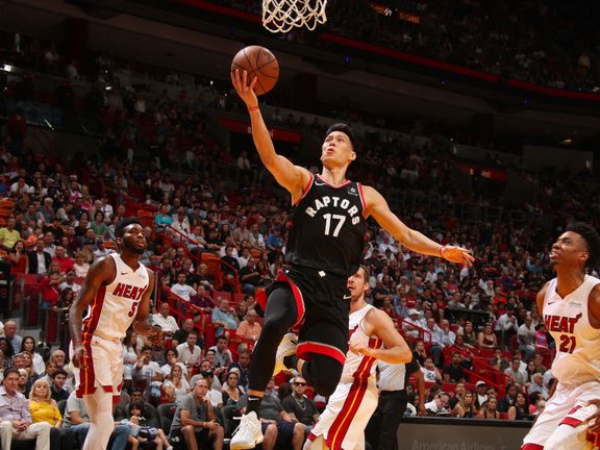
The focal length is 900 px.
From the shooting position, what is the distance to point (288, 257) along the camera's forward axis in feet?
19.8

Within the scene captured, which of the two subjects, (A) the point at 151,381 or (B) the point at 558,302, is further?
(A) the point at 151,381

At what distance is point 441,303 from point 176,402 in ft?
31.2

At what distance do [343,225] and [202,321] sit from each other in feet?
30.2

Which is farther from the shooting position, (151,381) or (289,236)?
(151,381)

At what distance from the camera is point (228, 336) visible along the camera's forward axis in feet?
46.9

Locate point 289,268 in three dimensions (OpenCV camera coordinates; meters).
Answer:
(-0.07, 0.29, 5.94)

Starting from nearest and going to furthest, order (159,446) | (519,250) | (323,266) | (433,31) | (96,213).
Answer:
1. (323,266)
2. (159,446)
3. (96,213)
4. (519,250)
5. (433,31)

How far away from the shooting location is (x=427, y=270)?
22.5 metres

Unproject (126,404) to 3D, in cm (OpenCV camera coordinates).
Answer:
(-220, 228, 1140)

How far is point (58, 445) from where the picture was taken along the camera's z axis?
10.4 m

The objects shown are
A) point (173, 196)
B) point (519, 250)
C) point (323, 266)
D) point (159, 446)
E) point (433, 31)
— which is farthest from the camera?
point (433, 31)

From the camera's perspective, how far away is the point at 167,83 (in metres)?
28.1

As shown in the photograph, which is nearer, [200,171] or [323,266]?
[323,266]

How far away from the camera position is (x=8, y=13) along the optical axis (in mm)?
26566

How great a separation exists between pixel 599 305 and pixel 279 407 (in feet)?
22.3

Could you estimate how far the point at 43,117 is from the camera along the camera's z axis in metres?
22.9

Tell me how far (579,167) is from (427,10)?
9.65 metres

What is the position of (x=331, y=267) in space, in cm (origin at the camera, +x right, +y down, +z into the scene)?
(21, 28, 594)

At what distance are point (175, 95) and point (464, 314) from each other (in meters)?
12.5

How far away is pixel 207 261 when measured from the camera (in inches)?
711

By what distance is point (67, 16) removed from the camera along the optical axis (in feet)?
88.4

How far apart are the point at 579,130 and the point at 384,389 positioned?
3130cm
